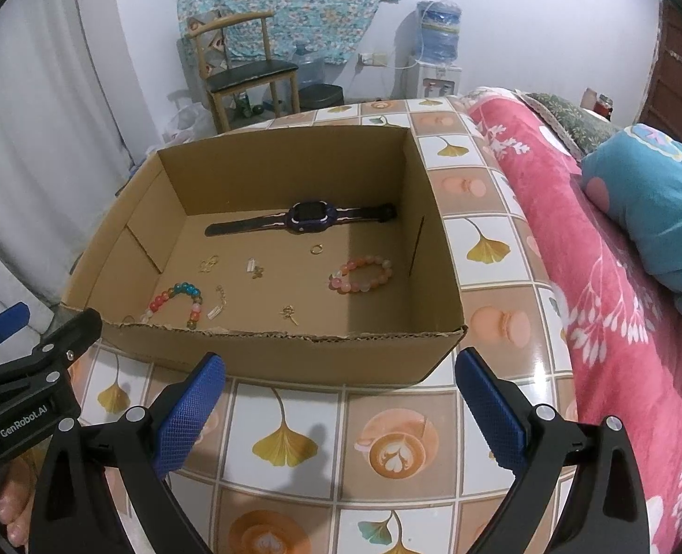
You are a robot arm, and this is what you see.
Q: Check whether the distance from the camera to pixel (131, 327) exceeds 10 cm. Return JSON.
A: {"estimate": true}
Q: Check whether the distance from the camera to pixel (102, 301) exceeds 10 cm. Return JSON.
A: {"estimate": true}
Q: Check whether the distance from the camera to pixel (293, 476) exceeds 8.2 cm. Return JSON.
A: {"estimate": true}
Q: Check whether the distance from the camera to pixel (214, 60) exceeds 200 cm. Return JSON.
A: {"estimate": false}
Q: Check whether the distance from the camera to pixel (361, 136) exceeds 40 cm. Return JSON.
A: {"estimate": false}
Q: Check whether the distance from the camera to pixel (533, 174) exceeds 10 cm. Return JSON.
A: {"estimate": true}
